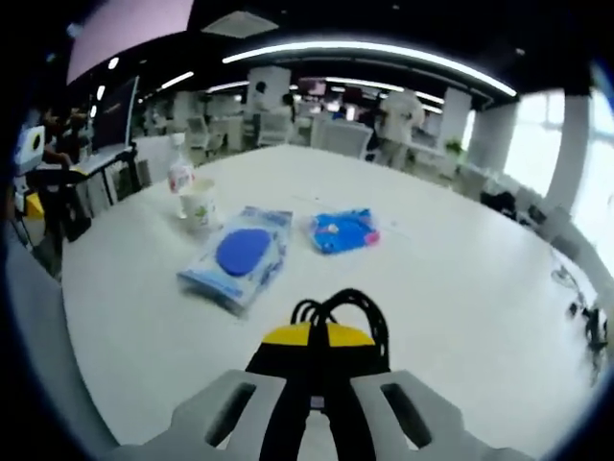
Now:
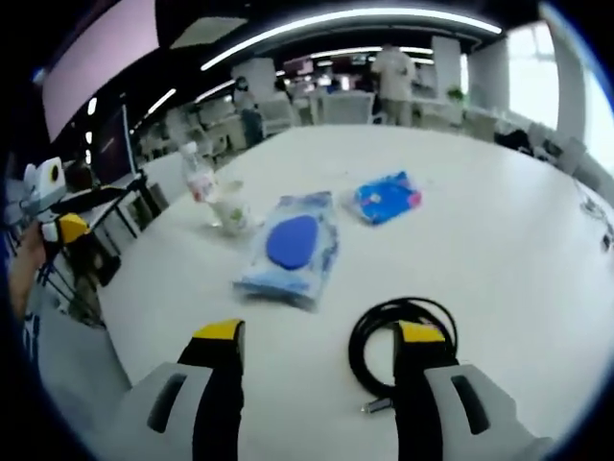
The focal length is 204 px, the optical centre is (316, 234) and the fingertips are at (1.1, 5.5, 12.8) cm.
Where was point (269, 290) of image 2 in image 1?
[206, 287]
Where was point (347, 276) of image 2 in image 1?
[282, 294]
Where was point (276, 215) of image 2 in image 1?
[236, 222]
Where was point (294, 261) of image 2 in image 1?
[236, 268]
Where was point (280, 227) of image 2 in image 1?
[236, 234]
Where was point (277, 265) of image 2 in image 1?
[221, 267]
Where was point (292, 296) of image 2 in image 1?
[224, 298]
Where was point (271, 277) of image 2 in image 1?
[212, 276]
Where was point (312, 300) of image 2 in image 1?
[242, 307]
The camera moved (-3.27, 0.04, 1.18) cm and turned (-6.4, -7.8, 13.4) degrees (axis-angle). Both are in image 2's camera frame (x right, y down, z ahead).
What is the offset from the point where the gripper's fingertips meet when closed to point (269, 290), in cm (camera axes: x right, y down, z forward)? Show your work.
Match in image 1: (206, 287)
Lens distortion: too large to triangulate
Estimated depth ≈ 22.4 cm
Right of the camera ≈ -5.4 cm
Down from the camera ≈ 6.5 cm
Offset = (right, down, depth) - fingertips = (-5.4, 6.5, 22.4) - (1.1, 5.5, 12.8) = (-6.5, 1.0, 9.6) cm
Would the fingertips close on that exact spot? no
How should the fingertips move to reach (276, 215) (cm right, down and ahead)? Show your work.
Match in image 1: (236, 222)
Lens distortion: too large to triangulate
Estimated depth ≈ 35.0 cm
Right of the camera = (x - centre x) × depth / focal length = (276 - 316) × 35.0 / 204 = -6.9 cm
Down from the camera = (y - centre y) × depth / focal length = (215 - 234) × 35.0 / 204 = -3.3 cm
Offset = (right, down, depth) - fingertips = (-6.9, -3.3, 35.0) - (1.1, 5.5, 12.8) = (-8.0, -8.8, 22.2) cm
Would the fingertips close on that exact spot? no
